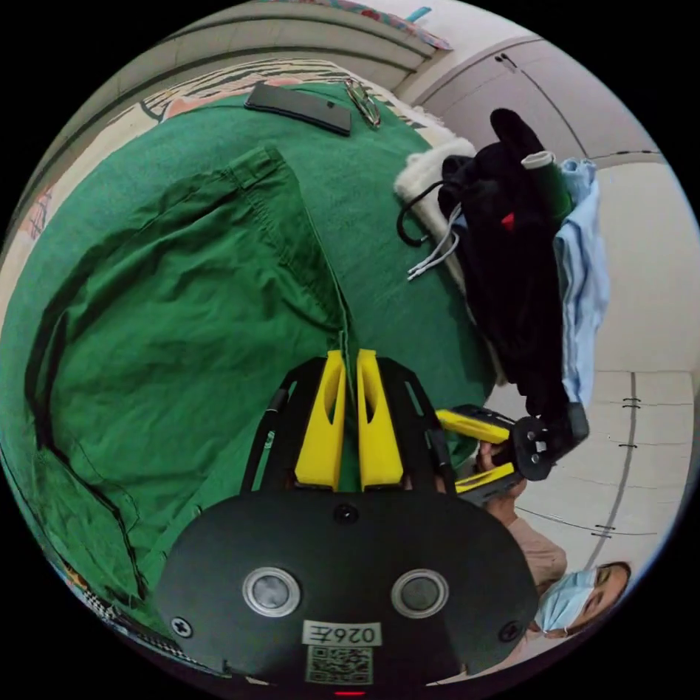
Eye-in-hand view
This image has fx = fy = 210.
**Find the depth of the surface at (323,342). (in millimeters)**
~240 mm

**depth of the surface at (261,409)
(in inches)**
~8.4 in

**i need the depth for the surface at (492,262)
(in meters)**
~0.238 m

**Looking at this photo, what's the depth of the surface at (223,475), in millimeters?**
~182 mm

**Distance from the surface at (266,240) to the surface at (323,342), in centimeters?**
~14.3 cm

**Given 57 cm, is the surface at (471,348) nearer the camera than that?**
yep

